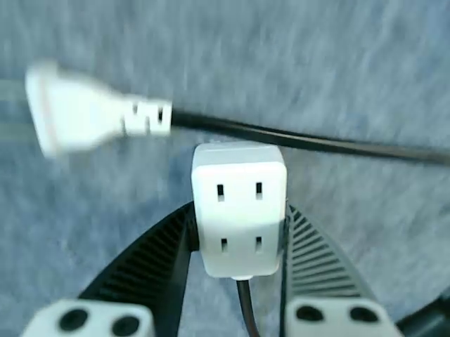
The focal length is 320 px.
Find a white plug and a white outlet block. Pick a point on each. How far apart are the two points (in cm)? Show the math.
White plug: at (84, 116), depth ~ 11.3 cm
White outlet block: at (239, 179), depth ~ 11.0 cm
Gap in the image plane ~ 5.9 cm
Depth gap = 11.3 - 11.0 = 0.3 cm
Total distance = sqrt(gap in the image plane**2 + depth gap**2) = sqrt(5.9**2 + 0.3**2) = 5.9 cm
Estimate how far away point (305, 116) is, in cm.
12.3
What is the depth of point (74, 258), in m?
0.154
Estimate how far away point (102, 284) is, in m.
0.087
